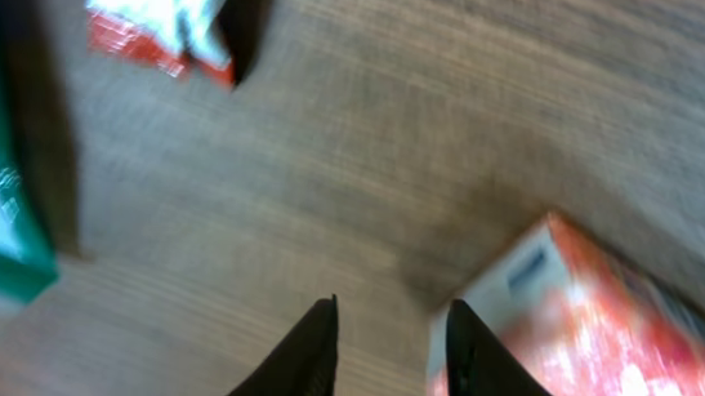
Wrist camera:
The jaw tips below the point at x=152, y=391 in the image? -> no
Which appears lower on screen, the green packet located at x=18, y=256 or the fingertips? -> the fingertips
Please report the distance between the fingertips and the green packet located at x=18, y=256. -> ~12.7 cm
